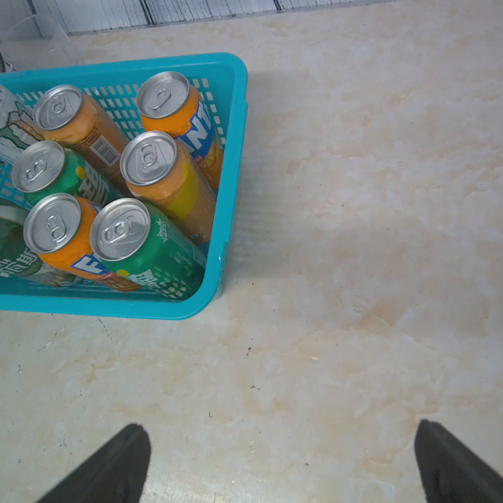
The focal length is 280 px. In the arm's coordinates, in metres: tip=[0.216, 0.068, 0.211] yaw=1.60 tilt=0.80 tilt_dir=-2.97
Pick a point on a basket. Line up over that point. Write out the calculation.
Basket: at (61, 307)
Spot straight below the gripper: (313, 389)
Offset right in the picture ≈ -0.204 m
Offset up in the picture ≈ 0.061 m
Picture right, in the arm's axes = (cos(yaw), sin(yaw)) = (cos(1.60), sin(1.60)) = (-0.029, 1.000)
Picture up, in the arm's axes = (-sin(yaw), cos(yaw)) = (-1.000, -0.029)
Move = offset right × picture right + offset up × picture up = -0.204 × (-0.029, 1.000) + 0.061 × (-1.000, -0.029) = (-0.055, -0.206) m
Target = tip + move = (0.216, 0.068) + (-0.055, -0.206) = (0.161, -0.138) m
Distance to move = √((-0.055)² + (-0.206)²) = 0.213 m
Already lined up (within 0.02 m)? 0.213 ≥ 0.02, so no
